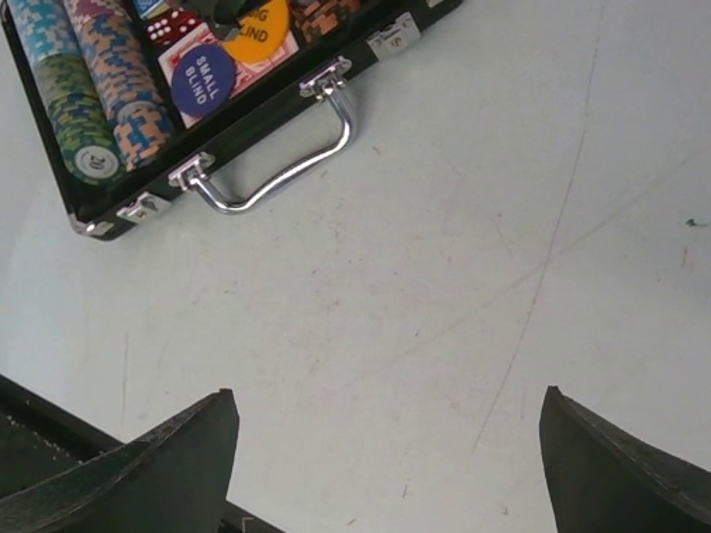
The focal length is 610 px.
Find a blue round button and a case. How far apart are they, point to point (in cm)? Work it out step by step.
Blue round button: at (206, 73), depth ≈ 38.6 cm
Case: at (107, 210), depth ≈ 39.7 cm
Offset in the image plane ≈ 10.9 cm
Depth offset = 39.7 − 38.6 = 1.1 cm
Distance = √(offset in the image plane² + depth offset²) = √(10.9² + 1.1²) = 11.0 cm
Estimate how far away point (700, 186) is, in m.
0.312
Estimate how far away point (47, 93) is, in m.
0.408
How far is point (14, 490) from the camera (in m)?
0.454
